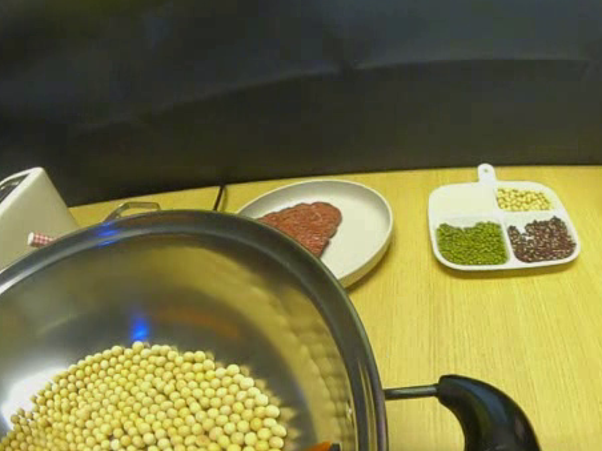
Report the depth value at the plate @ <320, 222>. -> I'd estimate 18.4 in.
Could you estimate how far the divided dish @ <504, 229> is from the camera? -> Close to 15.5 in.
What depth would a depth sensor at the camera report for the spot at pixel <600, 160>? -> 18.2 in.
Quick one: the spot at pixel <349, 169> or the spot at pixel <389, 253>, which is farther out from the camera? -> My answer is the spot at pixel <349, 169>.
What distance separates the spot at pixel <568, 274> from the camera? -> About 13.2 in.
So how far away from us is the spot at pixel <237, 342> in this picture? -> 7.3 in, roughly.
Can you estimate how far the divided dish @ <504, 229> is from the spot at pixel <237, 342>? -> Around 12.5 in, point to point.
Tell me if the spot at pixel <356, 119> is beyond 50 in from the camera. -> nope
